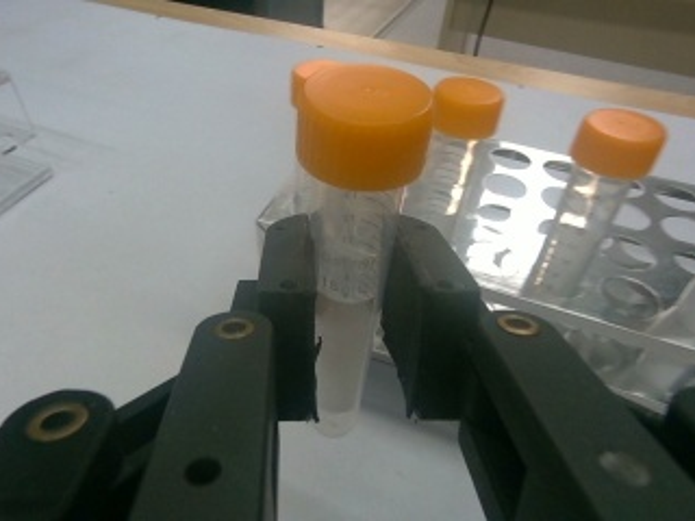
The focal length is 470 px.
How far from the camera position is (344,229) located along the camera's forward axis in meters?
0.074

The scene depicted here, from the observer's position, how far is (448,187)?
6.14 inches

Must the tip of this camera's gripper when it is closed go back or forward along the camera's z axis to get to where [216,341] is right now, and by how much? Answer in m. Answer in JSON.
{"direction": "back", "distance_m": 0.047}

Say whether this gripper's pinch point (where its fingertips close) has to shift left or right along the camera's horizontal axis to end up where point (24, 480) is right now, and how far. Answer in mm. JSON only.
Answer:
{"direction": "left", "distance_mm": 32}

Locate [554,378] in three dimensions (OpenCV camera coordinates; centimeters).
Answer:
(2.6, 1.5, 6.0)

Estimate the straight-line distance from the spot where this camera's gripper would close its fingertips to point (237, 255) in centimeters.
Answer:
17.0

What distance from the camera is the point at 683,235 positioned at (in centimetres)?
19.6

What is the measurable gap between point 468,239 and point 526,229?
0.025 meters

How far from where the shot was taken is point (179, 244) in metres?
0.271

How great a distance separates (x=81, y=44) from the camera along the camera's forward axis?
0.457 m

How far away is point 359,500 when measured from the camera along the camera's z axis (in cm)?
18.3

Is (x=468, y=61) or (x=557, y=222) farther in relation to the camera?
(x=468, y=61)

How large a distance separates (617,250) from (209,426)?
175 millimetres

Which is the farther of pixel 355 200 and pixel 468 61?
pixel 468 61

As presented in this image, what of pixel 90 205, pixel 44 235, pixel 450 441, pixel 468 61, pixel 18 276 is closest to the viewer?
pixel 450 441

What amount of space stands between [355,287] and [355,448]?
0.135m

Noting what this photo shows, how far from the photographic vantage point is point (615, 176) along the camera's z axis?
5.17 inches

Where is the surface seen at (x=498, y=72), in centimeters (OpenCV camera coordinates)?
(15.9, -20.0, 51.1)

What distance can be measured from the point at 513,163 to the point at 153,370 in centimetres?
19.1

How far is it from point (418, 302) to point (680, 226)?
0.600 feet

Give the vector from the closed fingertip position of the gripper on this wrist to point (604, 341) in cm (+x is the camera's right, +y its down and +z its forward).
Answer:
(8.5, 2.1, 5.1)

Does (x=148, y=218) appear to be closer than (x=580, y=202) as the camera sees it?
No

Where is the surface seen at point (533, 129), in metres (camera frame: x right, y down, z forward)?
(0.149, -0.106, 0.391)

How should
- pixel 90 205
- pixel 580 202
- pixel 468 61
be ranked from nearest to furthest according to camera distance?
pixel 580 202 → pixel 90 205 → pixel 468 61

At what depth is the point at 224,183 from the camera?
1.033ft

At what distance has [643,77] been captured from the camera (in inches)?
75.70
